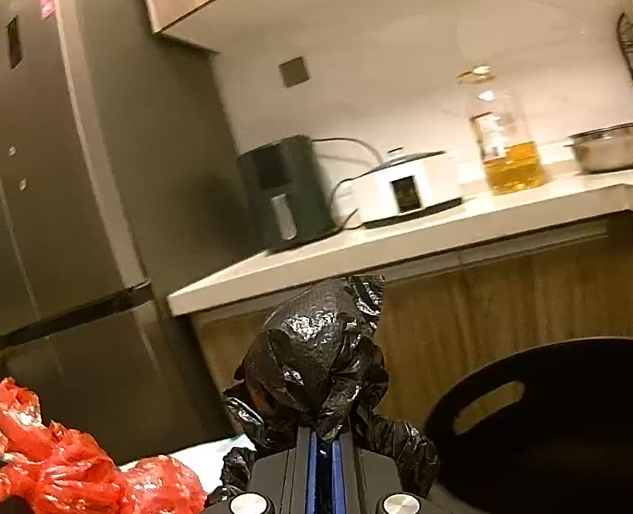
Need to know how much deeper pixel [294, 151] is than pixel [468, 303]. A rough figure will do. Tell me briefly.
Close to 0.4 m.
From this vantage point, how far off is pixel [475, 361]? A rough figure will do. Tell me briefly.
Depth: 0.8 m.
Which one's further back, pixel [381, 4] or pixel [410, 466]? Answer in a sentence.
Pixel [381, 4] is more distant.
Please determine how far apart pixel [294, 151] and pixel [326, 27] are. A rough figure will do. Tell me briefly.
Straight line: 0.5 m.
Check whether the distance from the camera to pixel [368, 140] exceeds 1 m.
yes
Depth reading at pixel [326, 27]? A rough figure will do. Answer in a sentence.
Pixel [326, 27] sits about 1.3 m away.
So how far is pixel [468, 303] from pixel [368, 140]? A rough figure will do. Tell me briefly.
Straight line: 0.7 m.
